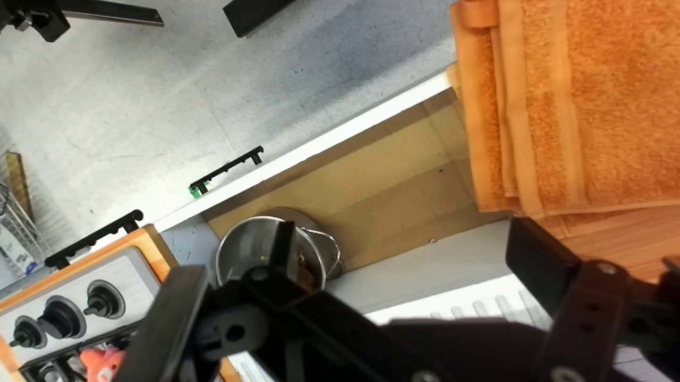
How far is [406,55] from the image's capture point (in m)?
0.821

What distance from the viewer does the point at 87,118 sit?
112.4cm

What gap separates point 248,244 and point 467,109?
0.280m

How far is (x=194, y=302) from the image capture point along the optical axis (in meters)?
0.099

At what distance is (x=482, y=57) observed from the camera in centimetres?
26.6

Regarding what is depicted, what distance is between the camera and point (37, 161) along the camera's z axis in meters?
1.236

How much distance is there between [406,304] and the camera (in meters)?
0.339

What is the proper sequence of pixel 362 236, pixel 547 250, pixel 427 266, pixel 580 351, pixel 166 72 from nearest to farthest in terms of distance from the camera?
pixel 580 351, pixel 547 250, pixel 427 266, pixel 362 236, pixel 166 72

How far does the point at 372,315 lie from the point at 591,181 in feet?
0.668

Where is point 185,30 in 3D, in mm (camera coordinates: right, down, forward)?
(-373, -391, 947)

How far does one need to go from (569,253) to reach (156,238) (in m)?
0.388

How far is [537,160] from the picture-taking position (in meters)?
0.267

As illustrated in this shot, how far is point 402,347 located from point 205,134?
3.403ft

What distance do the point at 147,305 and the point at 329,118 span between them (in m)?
0.606

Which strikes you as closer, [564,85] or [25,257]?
[564,85]

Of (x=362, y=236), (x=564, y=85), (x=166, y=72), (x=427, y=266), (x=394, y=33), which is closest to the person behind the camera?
(x=564, y=85)

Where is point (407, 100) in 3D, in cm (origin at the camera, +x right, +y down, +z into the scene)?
(5.3, -7.1, 30.5)

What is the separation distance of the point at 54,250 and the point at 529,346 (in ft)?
5.356

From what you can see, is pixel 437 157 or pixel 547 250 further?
pixel 437 157

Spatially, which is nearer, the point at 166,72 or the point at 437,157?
the point at 437,157

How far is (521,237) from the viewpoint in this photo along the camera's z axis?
0.495 feet

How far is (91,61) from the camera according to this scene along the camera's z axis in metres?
1.053

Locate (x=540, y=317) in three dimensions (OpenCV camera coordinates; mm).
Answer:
(157, 99, 306)
